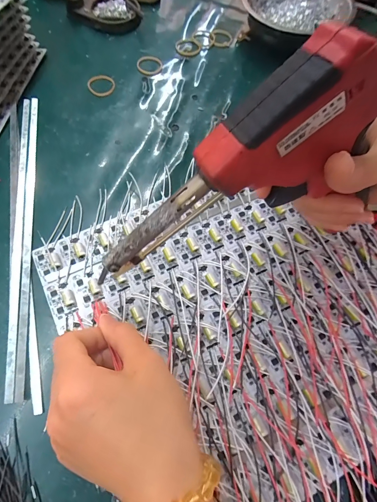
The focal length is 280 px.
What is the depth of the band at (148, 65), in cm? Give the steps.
Edge pixels: (136, 66), (162, 66)
True span ≈ 3.1 cm
Span in pixels = 162 - 136 = 26 px
Distance = focal length × true span / span in pixels = 280 × 3.1 / 26 = 33.4 cm
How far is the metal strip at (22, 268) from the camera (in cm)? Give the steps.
Edge pixels: (24, 99), (13, 403)
True span ≈ 27.6 cm
Span in pixels = √((24 - 13)² + (403 - 99)²) = 304 px
Distance = focal length × true span / span in pixels = 280 × 27.6 / 304 = 25.4 cm
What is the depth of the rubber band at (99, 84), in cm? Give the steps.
Edge pixels: (87, 86), (115, 86)
True span ≈ 3.3 cm
Span in pixels = 115 - 87 = 28 px
Distance = focal length × true span / span in pixels = 280 × 3.3 / 28 = 33.0 cm
